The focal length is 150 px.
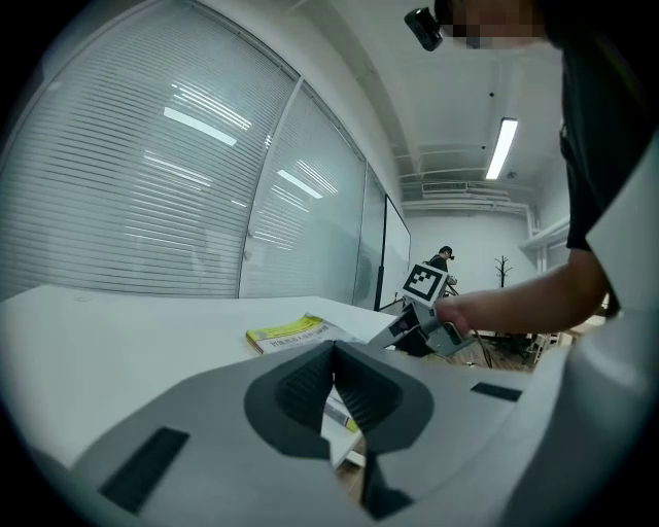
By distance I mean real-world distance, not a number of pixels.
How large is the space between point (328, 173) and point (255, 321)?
1089 millimetres

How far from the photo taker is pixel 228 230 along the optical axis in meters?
0.549

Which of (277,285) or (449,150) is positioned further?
(449,150)

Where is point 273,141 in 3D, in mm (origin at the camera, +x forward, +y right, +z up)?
(656, -291, 626)

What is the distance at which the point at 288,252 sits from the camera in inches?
32.07

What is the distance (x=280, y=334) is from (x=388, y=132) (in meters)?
3.355

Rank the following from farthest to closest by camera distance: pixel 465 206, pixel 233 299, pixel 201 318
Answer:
pixel 465 206 > pixel 233 299 > pixel 201 318

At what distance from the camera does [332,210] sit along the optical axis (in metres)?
1.121

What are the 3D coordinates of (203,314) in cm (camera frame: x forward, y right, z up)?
(33.9, -34.0, -14.0)

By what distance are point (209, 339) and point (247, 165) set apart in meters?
0.686

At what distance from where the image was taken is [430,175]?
9.376ft

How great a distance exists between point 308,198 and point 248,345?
85.5cm

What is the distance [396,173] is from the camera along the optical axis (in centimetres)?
287.3

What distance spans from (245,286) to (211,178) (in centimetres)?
46.0

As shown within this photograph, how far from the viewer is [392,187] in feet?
8.586

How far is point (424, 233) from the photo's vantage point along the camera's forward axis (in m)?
3.255

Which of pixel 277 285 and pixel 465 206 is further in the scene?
pixel 465 206

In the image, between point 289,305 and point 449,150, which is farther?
point 449,150

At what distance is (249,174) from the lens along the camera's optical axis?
23.31 inches

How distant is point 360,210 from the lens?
152.9 centimetres

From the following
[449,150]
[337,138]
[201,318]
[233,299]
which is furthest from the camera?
[449,150]

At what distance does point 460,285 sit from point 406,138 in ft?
9.946

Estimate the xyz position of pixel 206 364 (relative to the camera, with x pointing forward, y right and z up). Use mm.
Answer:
(169, -182, -152)
